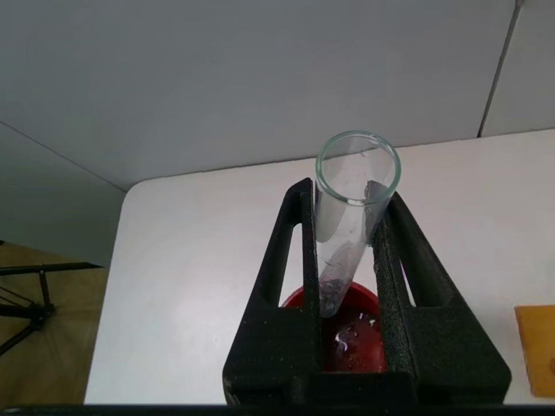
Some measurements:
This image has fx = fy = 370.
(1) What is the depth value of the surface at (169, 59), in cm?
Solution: 26.6 cm
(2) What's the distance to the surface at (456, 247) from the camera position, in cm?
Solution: 31.3 cm
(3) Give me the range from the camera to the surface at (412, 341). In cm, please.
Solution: 7.0 cm
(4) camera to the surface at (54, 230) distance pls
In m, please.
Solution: 0.699 m
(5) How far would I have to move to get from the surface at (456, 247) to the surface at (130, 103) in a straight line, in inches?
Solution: 11.9 in
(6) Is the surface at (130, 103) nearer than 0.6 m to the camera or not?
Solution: yes
